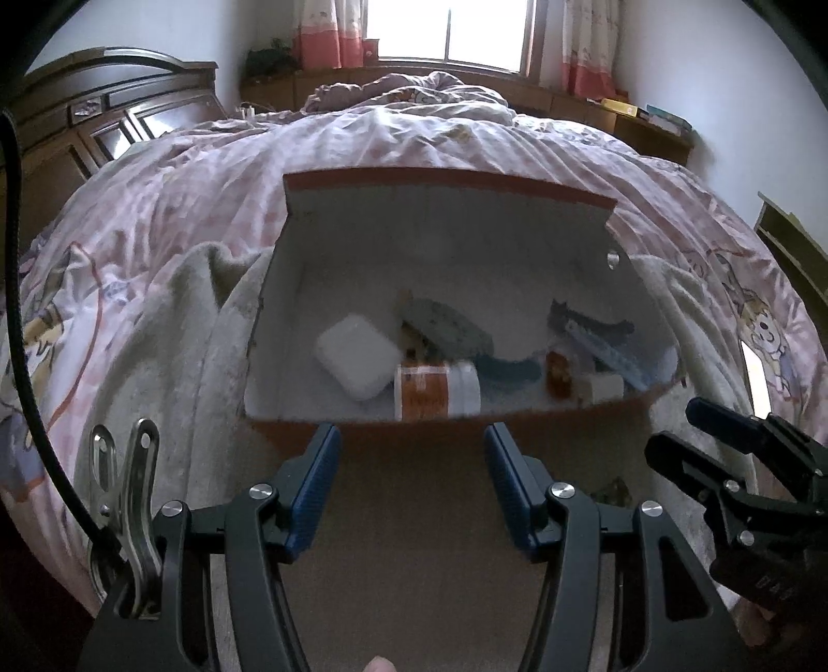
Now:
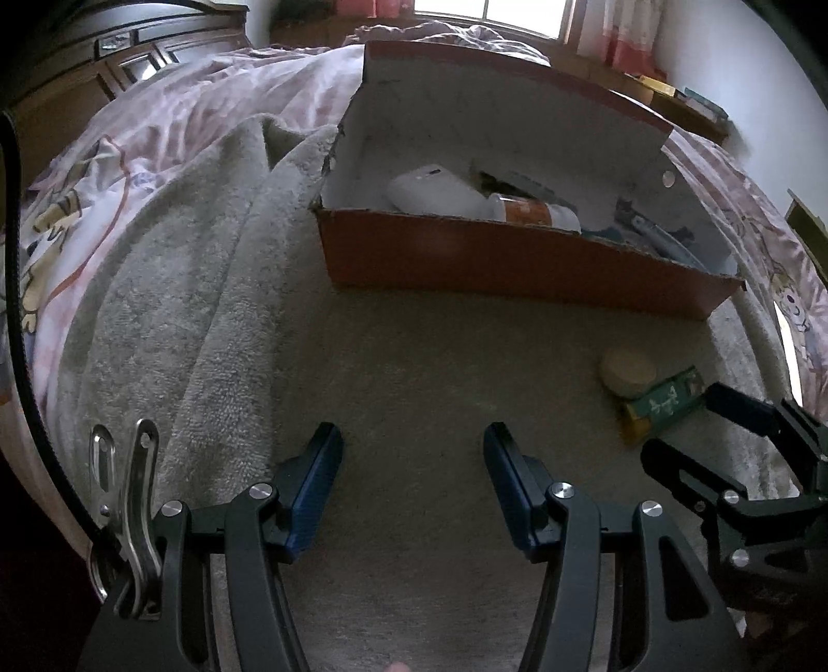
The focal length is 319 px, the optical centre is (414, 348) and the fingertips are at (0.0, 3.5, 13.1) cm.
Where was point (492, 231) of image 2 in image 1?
[390, 428]
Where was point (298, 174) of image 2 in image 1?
[241, 321]
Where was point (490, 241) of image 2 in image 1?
[393, 430]
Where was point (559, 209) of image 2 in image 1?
[460, 370]
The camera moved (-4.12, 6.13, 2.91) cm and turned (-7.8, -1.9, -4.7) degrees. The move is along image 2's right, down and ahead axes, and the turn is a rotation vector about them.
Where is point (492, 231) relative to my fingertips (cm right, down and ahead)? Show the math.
Match in image 1: (390, 428)
Lens distortion: too large to triangulate
Estimated depth ≈ 11.6 cm
Right of the camera ≈ 3.0 cm
Down from the camera ≈ -4.5 cm
Offset = (right, down, depth) − fingertips = (3.0, -4.5, 11.6) − (0.0, 3.5, 13.1) = (3.0, -8.0, -1.5) cm
Would the fingertips close on that exact spot? no
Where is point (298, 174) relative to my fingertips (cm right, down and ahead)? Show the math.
Match in image 1: (241, 321)
Lens distortion: too large to triangulate
Estimated depth ≈ 18.7 cm
Right of the camera ≈ -8.0 cm
Down from the camera ≈ -12.0 cm
Offset = (right, down, depth) − fingertips = (-8.0, -12.0, 18.7) − (0.0, 3.5, 13.1) = (-8.0, -15.5, 5.6) cm
Would the fingertips close on that exact spot? no
